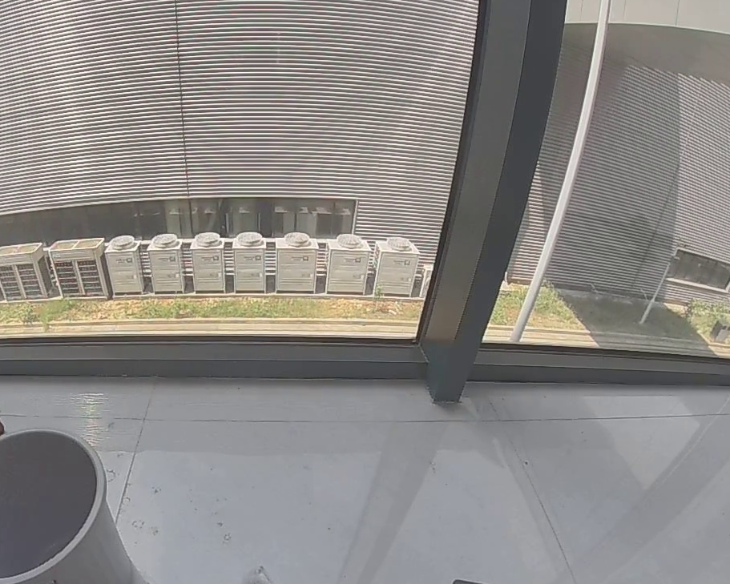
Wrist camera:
Q: Estimate the distance between the camera and the spot at (271, 237). Reply in plain English.
A: Depth: 87.2 cm.
Q: I need the actual distance from the spot at (298, 18) to the spot at (69, 72), not the on-screen one. Reply in plain English.
A: Best guess: 42.8 cm.
Q: So how far away from us is the spot at (446, 364) in this picture? Reply in plain English.
A: Roughly 90.8 cm.
Q: I'd like the distance from the camera to the spot at (325, 94). Reply in plain English.
A: The spot at (325, 94) sits about 76.6 cm away.
Q: camera to the spot at (205, 514) longer than camera to the spot at (58, 159)? (Y/N)
A: N
Q: So how far away from us is the spot at (298, 18) in this picture? Reply in plain English.
A: Around 69.6 cm.
Q: Estimate the distance between the camera and the spot at (69, 72). Reply in plain English.
A: Around 62.8 cm.
